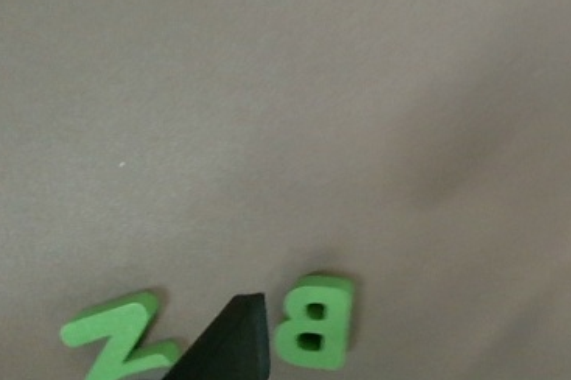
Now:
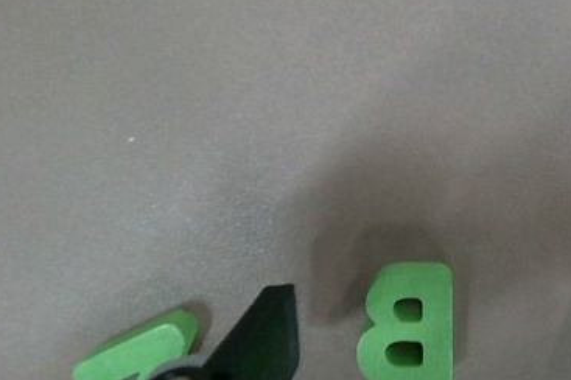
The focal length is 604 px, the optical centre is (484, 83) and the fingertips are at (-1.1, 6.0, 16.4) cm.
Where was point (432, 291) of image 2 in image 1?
[336, 299]
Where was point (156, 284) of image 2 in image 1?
[130, 271]
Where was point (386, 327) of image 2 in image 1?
[298, 322]
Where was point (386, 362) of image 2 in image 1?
[296, 346]
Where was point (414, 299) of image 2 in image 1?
[321, 304]
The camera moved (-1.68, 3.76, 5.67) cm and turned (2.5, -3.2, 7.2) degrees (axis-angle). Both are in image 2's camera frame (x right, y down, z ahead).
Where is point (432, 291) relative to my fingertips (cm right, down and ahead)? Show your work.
Same point in image 1: (336, 299)
Lens distortion: small
Without the rotation = (336, 299) rotated by (-2.5, 3.2, -7.2) degrees = (399, 342)
Disparity in y = 342 - 291 = 51 px
Pixels from centre = 342 - 83 = 259 px
Depth = (focal length · move down - pixels from centre · move ahead) / disparity = (604 · 3.76 - 259 · 5.67) / 51 = (2271.04 - 1468.53) / 51 = 802.51 / 51 = 15.7 cm
Right of the camera = (x - centre x) · depth / focal length = (432 - 484) · 15.7 / 604 = -1.4 cm
Down from the camera = (y - centre y) · depth / focal length = (291 - 83) · 15.7 / 604 = 5.4 cm
Offset = (right, down, depth) - fingertips = (-1.4, 5.4, 15.7) - (-1.1, 6.0, 16.4) = (-0.3, -0.6, -0.7) cm
If I closed now, would that point be between the fingertips? yes
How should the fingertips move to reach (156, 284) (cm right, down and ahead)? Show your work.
Same point in image 1: (130, 271)
Lens distortion: small
Without the rotation = (130, 271) rotated by (-2.5, 3.2, -7.2) degrees = (196, 335)
Disparity in y = 335 - 284 = 51 px
Pixels from centre = 335 - 83 = 252 px
Depth = (focal length · move down - pixels from centre · move ahead) / disparity = (604 · 3.76 - 252 · 5.67) / 51 = (2271.04 - 1428.84) / 51 = 842.2 / 51 = 16.5 cm
Right of the camera = (x - centre x) · depth / focal length = (156 - 484) · 16.5 / 604 = -9.0 cm
Down from the camera = (y - centre y) · depth / focal length = (284 - 83) · 16.5 / 604 = 5.5 cm
Offset = (right, down, depth) - fingertips = (-9.0, 5.5, 16.5) - (-1.1, 6.0, 16.4) = (-7.9, -0.5, 0.1) cm
If I closed now, would that point be between the fingertips? no
